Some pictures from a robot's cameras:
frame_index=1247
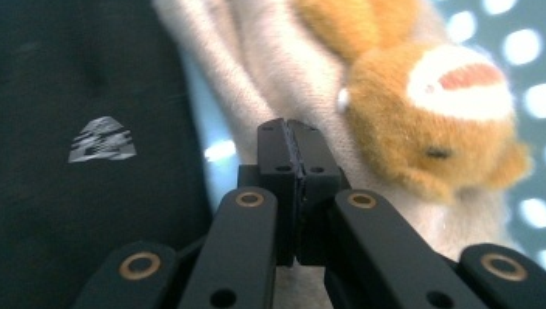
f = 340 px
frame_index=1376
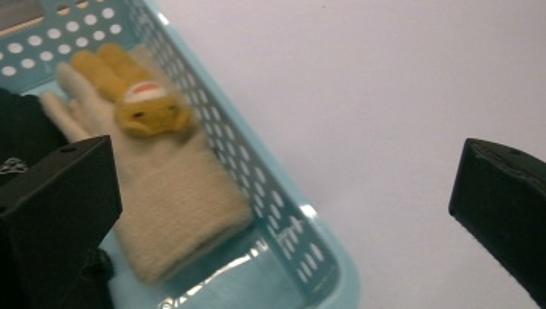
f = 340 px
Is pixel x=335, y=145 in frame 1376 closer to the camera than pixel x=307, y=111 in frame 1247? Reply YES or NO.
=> NO
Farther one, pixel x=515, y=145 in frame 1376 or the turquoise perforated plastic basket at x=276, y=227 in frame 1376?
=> pixel x=515, y=145 in frame 1376
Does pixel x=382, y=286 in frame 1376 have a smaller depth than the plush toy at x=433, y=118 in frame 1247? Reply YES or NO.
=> NO
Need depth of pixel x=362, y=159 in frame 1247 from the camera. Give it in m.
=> ~0.083 metres
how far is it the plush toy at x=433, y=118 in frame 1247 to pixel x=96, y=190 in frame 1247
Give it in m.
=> ~0.090 metres
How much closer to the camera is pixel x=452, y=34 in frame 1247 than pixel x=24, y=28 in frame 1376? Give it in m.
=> 0.138 metres
